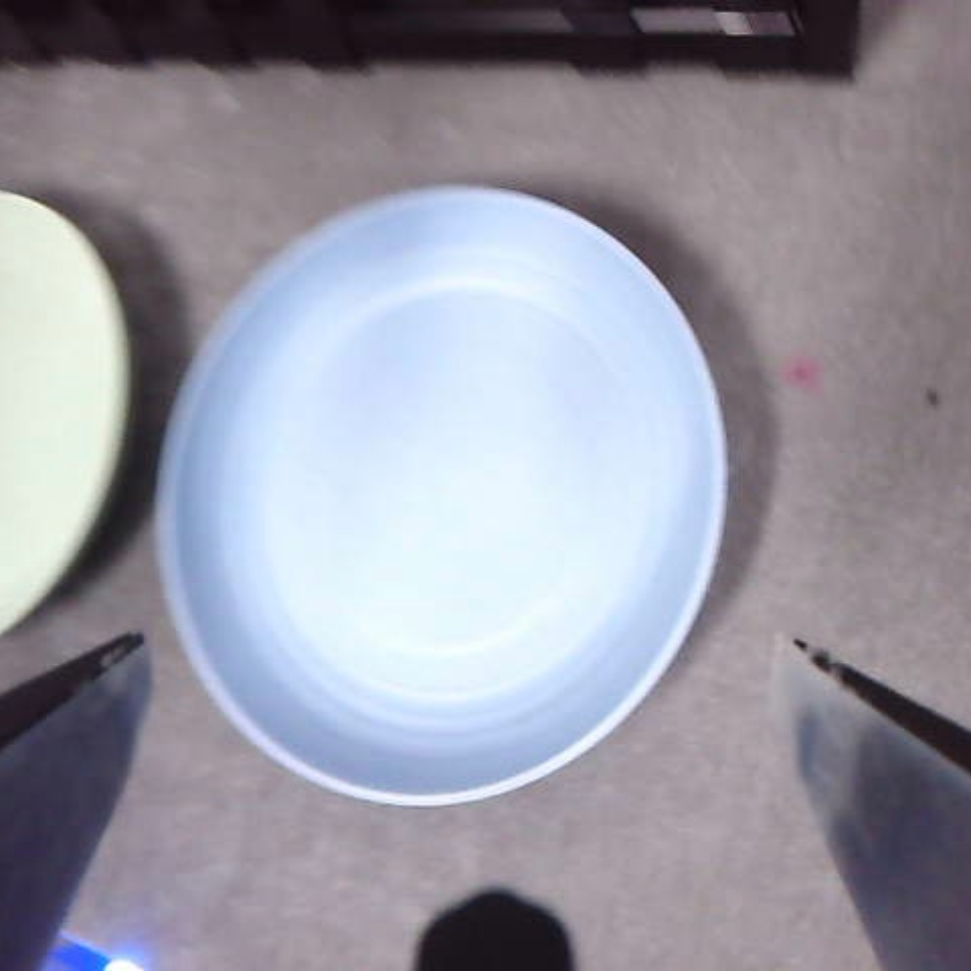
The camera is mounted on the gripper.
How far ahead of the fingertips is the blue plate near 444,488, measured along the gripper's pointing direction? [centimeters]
18.2
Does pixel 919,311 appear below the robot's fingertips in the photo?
no
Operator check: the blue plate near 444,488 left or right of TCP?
left
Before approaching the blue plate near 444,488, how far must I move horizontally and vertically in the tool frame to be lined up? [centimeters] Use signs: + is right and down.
[-1.3, 4.5]
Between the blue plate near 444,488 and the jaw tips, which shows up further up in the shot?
the blue plate near 444,488
